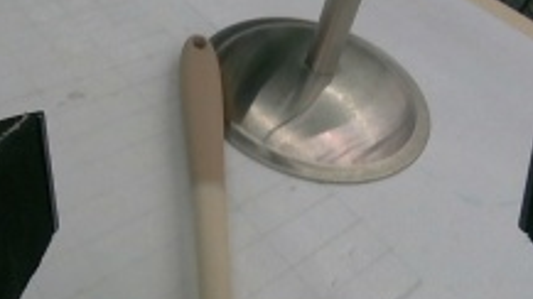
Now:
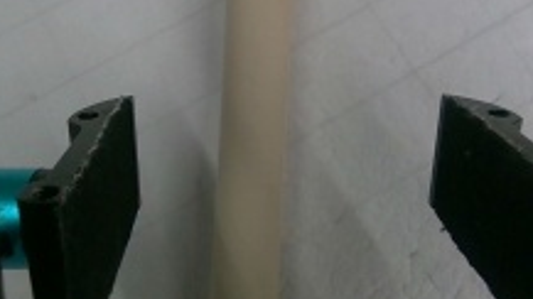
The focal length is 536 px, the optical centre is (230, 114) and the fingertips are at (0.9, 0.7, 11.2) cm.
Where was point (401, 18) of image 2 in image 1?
[280, 241]
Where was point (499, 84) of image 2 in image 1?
[334, 272]
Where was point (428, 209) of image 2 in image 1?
out of view
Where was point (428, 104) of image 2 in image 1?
[300, 283]
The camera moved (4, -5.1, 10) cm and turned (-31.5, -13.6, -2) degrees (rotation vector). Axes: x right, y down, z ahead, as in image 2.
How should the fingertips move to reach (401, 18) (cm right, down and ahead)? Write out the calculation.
Match in image 1: (280, 241)
Lens distortion: small
Without the rotation = (280, 241) rotated by (31.5, 13.6, 2) degrees = (421, -60)
Parallax in y = -60 - 18 = -78 px
Pixels from centre = -60 - 114 = -174 px
Depth = (focal length * move down - pixels from centre * move ahead) / parallax = (536 * (-5.1) - (-174) * 10) / (-78) = (-2733.6 - (-1740)) / (-78) = -993.6 / (-78) = 12.7 cm
Right of the camera = (x - centre x) * depth / focal length = (401 - 230) * 12.7 / 536 = 4.1 cm
Down from the camera = (y - centre y) * depth / focal length = (18 - 114) * 12.7 / 536 = -2.3 cm
From the fingertips = (right, down, depth) - fingertips = (4.1, -2.3, 12.7) - (0.9, 0.7, 11.2) = (3.2, -3.0, 1.5) cm
Between the fingers? no
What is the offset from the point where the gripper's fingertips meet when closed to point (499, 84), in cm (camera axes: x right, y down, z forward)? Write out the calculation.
Match in image 1: (334, 272)
Lens distortion: small
Without the rotation = (334, 272) rotated by (31.5, 13.6, 2) degrees = (476, -25)
Parallax in y = -25 - 84 = -109 px
Pixels from centre = -25 - 114 = -139 px
Depth = (focal length * move down - pixels from centre * move ahead) / parallax = (536 * (-5.1) - (-139) * 10) / (-109) = (-2733.6 - (-1390)) / (-109) = -1343.6 / (-109) = 12.3 cm
Right of the camera = (x - centre x) * depth / focal length = (499 - 230) * 12.3 / 536 = 6.2 cm
Down from the camera = (y - centre y) * depth / focal length = (84 - 114) * 12.3 / 536 = -0.7 cm
From the fingertips = (right, down, depth) - fingertips = (6.2, -0.7, 12.3) - (0.9, 0.7, 11.2) = (5.3, -1.4, 1.1) cm
Between the fingers? no
